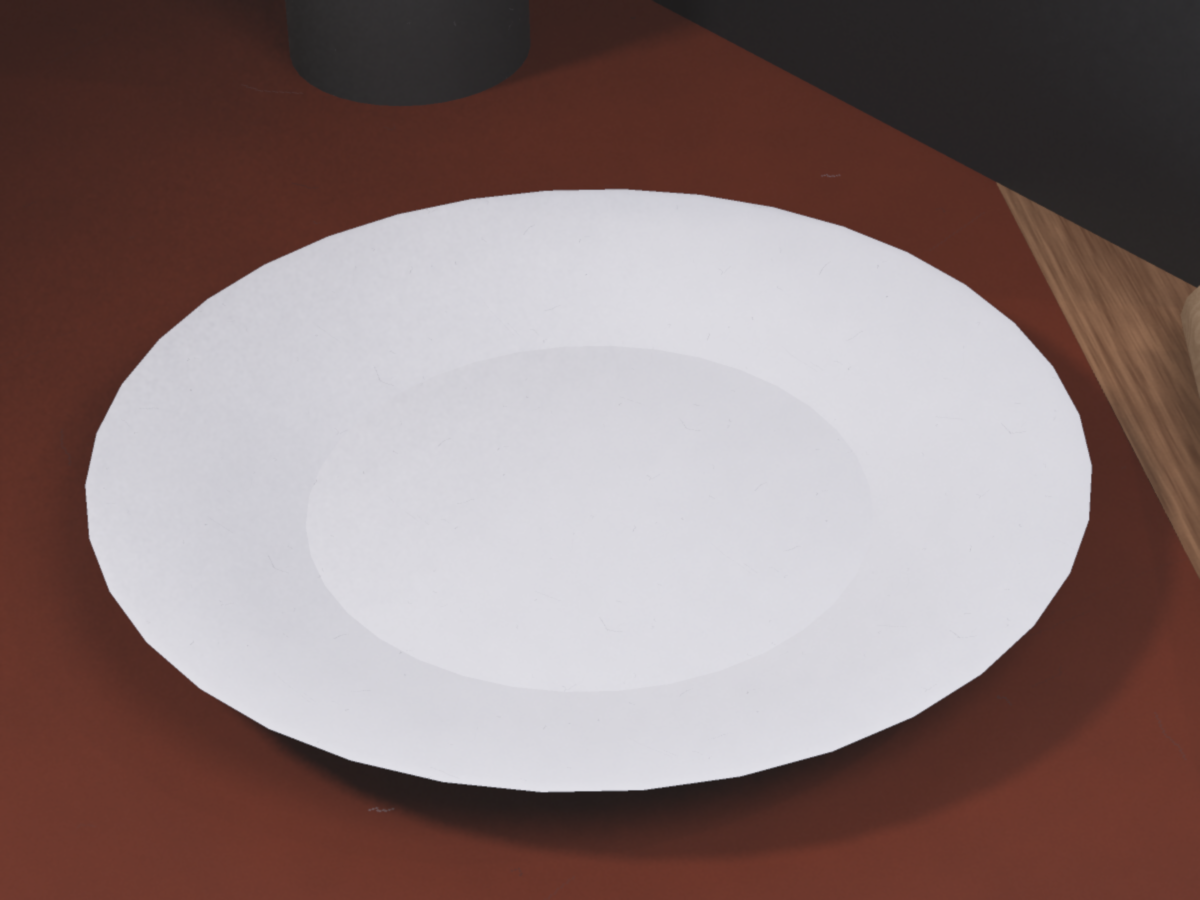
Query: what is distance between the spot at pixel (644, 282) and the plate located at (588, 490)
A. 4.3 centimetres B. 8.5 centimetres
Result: B
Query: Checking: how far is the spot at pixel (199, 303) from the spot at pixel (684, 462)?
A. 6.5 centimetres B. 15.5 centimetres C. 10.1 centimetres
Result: B
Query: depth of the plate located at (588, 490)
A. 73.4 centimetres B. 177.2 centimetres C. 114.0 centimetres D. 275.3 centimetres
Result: A
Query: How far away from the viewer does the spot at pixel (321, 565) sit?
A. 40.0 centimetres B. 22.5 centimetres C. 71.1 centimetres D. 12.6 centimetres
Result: C
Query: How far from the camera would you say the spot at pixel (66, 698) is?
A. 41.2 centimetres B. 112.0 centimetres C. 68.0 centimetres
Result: C
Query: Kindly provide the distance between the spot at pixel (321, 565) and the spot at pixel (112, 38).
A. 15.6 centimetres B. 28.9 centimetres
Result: B
